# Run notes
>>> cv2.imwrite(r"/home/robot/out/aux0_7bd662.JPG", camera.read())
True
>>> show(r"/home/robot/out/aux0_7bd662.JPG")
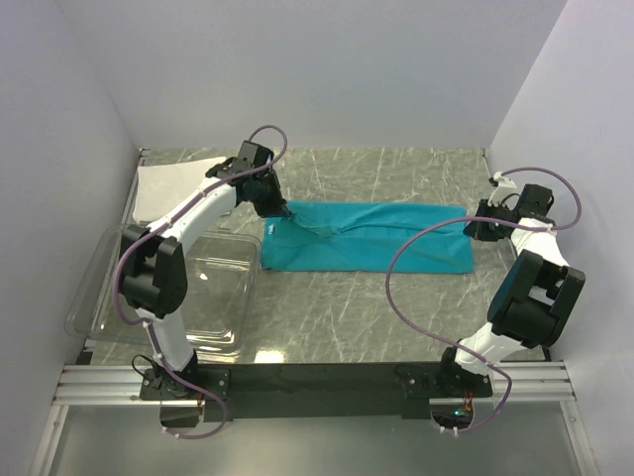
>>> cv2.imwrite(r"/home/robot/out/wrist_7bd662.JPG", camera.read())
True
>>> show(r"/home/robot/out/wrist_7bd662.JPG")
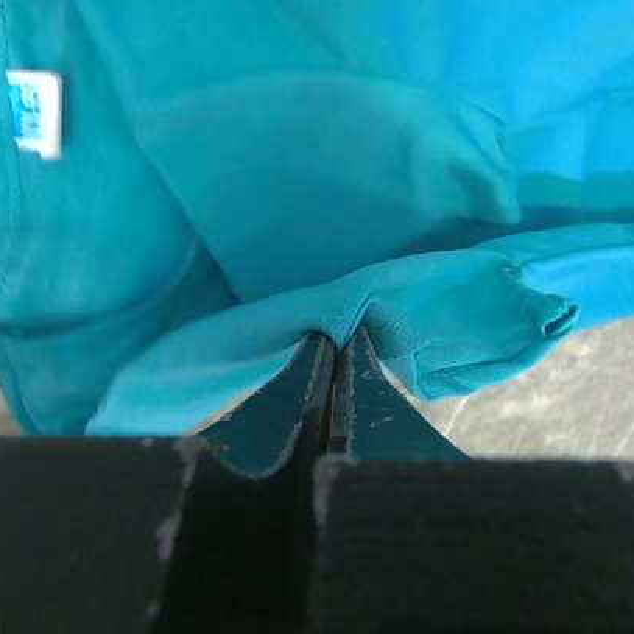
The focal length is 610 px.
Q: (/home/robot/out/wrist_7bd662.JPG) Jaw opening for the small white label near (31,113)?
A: 1.5 cm
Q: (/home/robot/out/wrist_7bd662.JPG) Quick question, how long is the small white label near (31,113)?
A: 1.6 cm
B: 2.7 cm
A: B
